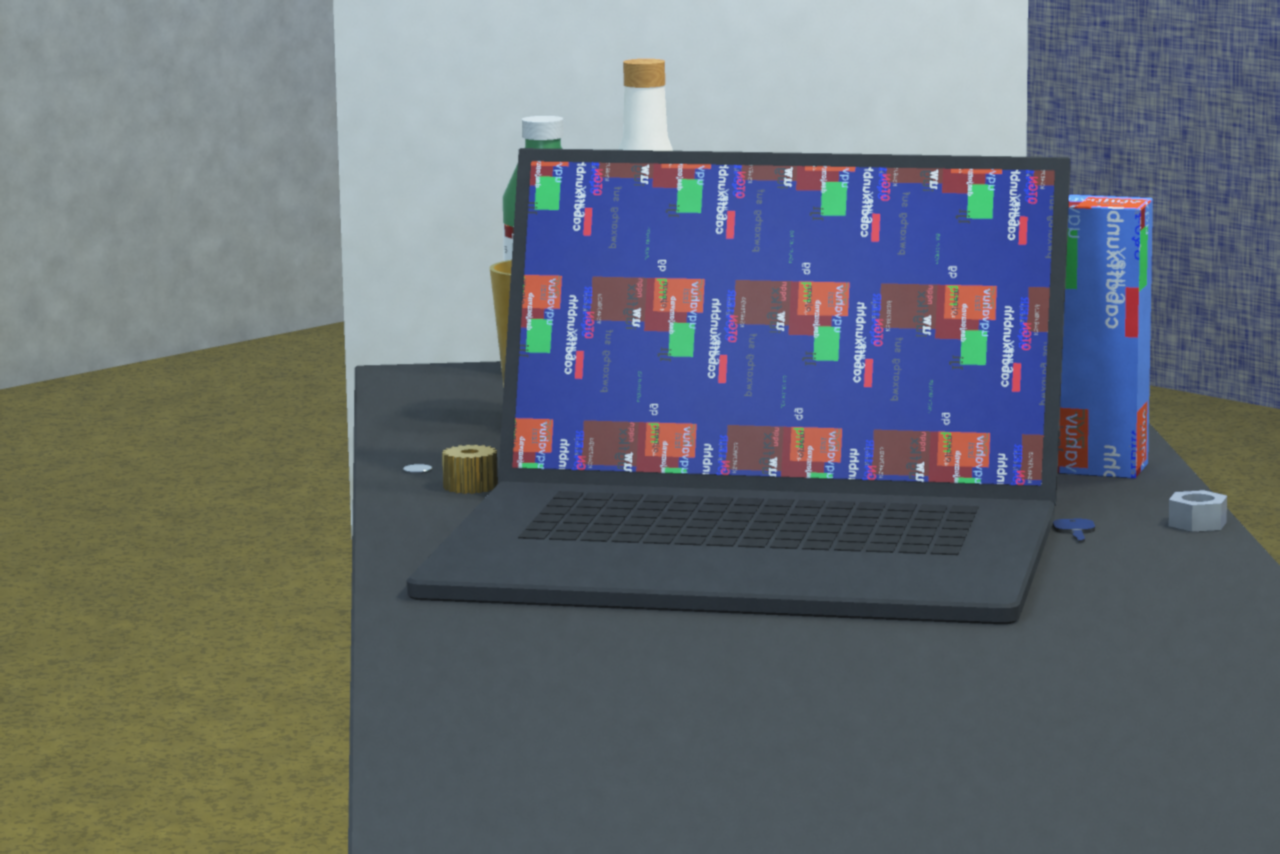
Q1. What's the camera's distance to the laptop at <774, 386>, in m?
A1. 2.28 m.

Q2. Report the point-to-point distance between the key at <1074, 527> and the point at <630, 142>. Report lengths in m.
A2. 0.54 m.

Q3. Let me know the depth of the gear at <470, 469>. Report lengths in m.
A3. 2.32 m.

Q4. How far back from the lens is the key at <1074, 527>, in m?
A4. 2.21 m.

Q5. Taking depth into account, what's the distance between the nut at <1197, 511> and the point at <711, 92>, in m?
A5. 0.87 m.

